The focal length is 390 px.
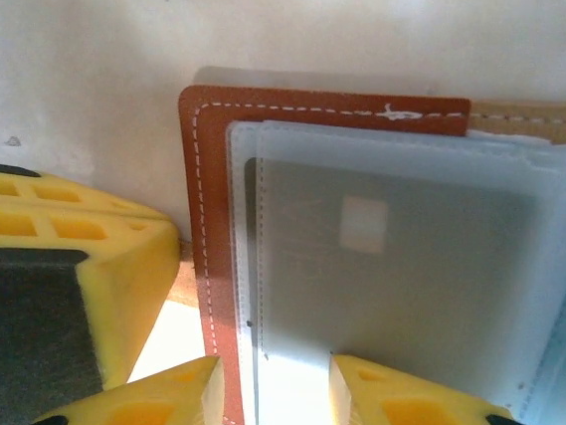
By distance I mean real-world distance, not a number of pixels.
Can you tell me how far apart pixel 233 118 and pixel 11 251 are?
47 millimetres

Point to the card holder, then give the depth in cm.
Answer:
[204, 182], 9.0 cm

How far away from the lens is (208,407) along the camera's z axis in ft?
0.248

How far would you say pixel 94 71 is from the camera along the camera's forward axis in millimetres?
97

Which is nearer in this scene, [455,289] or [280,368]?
[455,289]

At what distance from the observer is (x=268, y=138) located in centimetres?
7.9

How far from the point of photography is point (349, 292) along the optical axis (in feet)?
0.278

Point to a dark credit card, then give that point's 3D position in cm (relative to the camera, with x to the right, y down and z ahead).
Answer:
(395, 283), at (2.3, 1.4, 8.0)

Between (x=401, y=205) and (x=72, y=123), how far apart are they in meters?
0.090

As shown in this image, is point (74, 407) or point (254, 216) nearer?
point (74, 407)

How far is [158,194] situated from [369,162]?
5.9 cm

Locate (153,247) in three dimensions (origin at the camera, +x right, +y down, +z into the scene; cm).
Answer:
(-2.9, 0.8, 8.8)

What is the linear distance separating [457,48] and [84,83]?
3.44 inches

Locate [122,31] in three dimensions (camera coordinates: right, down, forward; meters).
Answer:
(-0.037, -0.042, 0.090)

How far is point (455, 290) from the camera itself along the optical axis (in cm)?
7.6

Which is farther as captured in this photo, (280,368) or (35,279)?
(280,368)

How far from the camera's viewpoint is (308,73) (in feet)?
0.256

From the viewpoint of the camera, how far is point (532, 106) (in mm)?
65

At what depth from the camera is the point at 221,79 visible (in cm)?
8.5
